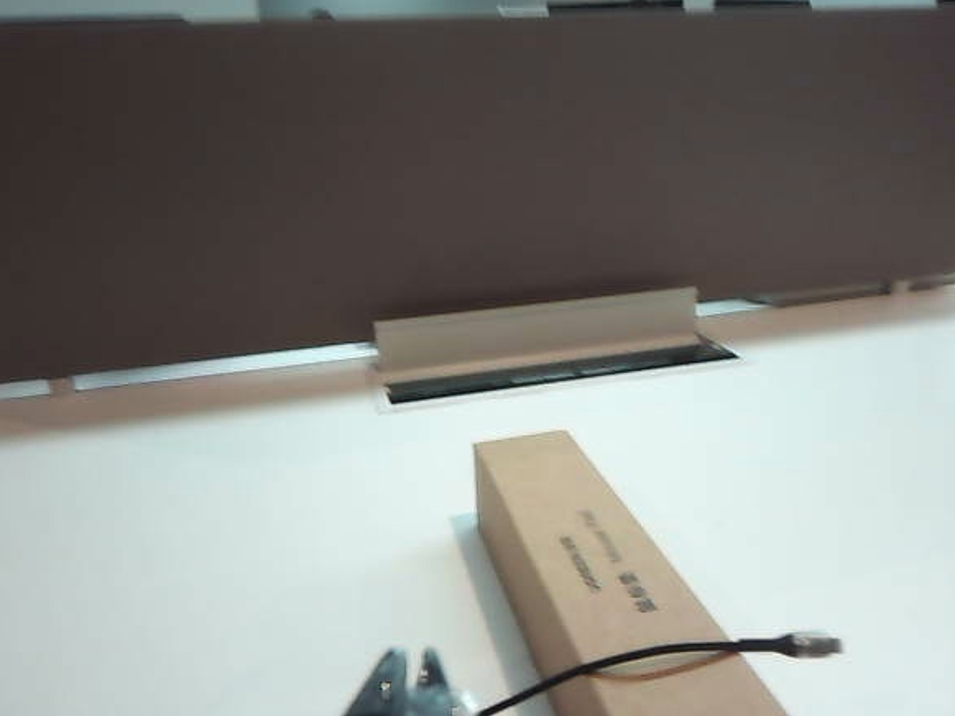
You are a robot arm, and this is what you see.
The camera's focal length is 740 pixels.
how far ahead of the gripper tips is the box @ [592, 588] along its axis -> 19.7 centimeters
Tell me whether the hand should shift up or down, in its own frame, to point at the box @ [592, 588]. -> down
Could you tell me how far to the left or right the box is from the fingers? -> right by 5.9 centimeters
